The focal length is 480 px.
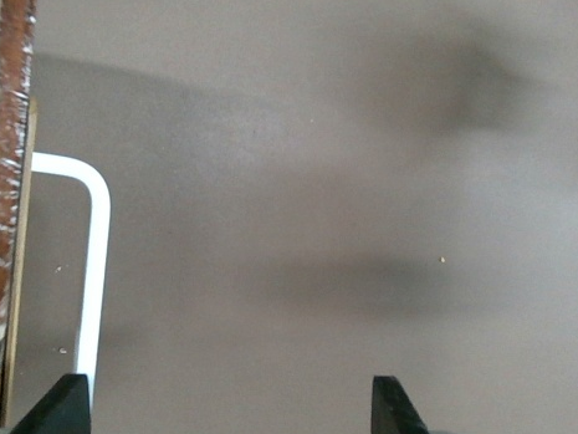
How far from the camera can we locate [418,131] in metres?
0.414

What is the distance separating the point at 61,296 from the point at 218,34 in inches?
8.23

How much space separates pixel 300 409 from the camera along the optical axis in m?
0.377

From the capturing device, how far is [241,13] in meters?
0.348

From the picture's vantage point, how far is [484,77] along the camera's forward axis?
44.0 cm

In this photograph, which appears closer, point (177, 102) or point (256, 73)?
point (177, 102)

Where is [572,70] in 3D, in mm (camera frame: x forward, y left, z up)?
(484, -274, 142)

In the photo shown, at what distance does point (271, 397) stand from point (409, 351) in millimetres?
130

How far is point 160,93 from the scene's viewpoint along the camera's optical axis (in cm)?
32.6

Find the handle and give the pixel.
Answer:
[95,251]

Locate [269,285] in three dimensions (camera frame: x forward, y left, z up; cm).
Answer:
(36.3, 1.5, -5.2)

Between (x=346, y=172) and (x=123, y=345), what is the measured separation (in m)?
0.211

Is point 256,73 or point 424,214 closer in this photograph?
point 256,73

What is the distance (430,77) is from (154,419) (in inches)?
13.71

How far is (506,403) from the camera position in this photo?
0.467m

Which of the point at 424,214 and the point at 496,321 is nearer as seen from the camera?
the point at 424,214

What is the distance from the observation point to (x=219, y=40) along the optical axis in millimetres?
342

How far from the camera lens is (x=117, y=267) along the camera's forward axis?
1.043 ft
